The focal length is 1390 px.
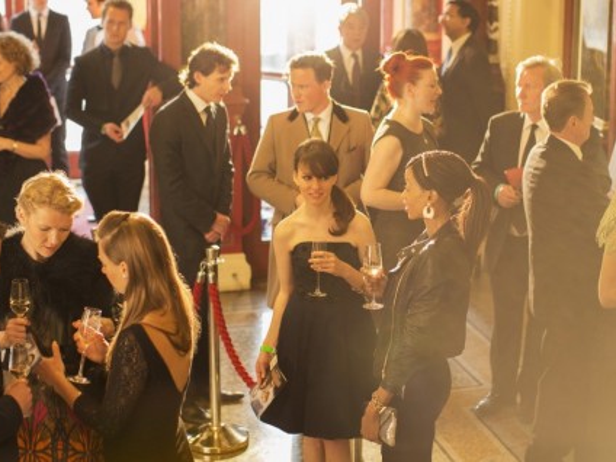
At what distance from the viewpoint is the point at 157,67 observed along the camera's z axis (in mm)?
9247

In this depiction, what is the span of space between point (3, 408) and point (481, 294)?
5858 mm

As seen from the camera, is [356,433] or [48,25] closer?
[356,433]

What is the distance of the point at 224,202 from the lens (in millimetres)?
7432

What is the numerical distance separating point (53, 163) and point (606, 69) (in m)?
3.57

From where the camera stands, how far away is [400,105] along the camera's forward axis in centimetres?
669

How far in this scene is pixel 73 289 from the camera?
518cm

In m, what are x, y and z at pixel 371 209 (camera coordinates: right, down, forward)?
(0.32, -0.11, 7.12)

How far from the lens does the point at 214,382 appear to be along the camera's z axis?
675cm

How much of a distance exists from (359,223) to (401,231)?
1210mm

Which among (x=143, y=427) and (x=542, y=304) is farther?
(x=542, y=304)

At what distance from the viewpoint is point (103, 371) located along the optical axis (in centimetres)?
477

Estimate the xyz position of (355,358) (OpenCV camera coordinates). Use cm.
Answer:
(19, 51, 555)

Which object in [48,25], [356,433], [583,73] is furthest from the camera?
[48,25]

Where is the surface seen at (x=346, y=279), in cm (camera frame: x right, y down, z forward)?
(15, 19, 554)

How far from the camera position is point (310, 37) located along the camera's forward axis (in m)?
10.1

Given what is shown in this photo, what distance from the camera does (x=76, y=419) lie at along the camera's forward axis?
468 centimetres

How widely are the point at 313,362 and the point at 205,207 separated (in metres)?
1.89

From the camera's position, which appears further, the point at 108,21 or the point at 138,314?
the point at 108,21

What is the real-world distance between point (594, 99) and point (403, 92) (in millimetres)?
1964

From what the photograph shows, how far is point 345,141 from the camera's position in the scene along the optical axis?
710 cm

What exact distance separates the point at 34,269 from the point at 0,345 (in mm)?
586

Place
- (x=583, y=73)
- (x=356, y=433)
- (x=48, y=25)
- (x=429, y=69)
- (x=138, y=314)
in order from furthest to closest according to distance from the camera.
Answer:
(x=48, y=25)
(x=583, y=73)
(x=429, y=69)
(x=356, y=433)
(x=138, y=314)
